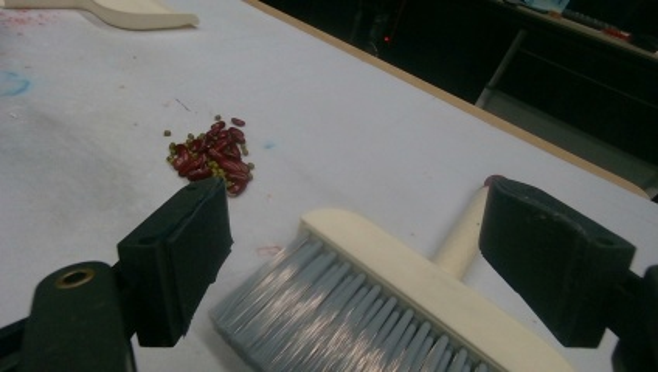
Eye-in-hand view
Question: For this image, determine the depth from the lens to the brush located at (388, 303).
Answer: around 16.4 centimeters

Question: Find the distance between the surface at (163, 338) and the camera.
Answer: around 6.7 centimeters

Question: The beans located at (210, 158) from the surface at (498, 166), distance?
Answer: around 27.9 centimeters

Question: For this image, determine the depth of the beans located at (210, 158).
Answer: around 23.6 centimeters

